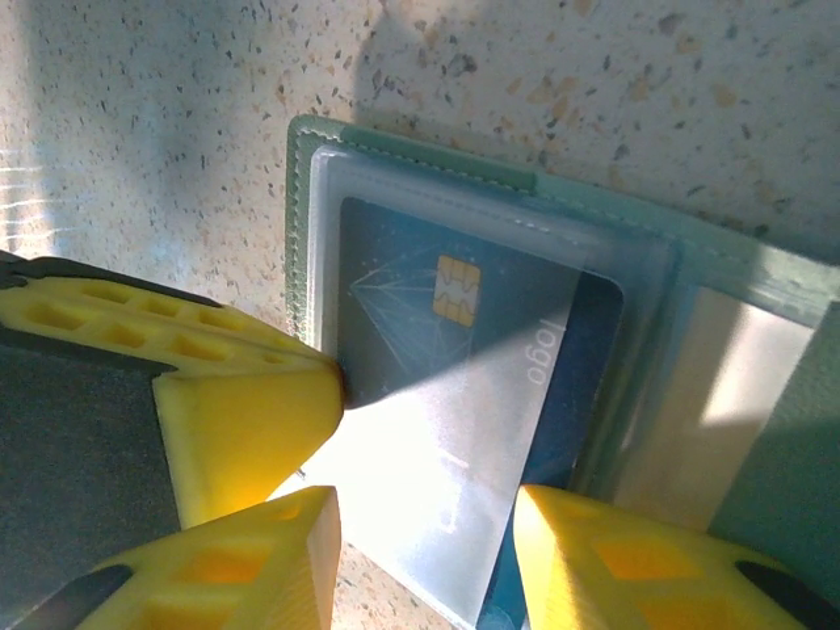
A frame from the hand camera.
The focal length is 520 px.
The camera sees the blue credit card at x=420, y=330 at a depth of 99 mm.
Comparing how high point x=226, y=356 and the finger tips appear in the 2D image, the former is higher.
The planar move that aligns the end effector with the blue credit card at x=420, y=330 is 2 mm to the left and 27 mm up.
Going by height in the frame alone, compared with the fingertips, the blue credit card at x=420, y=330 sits higher.
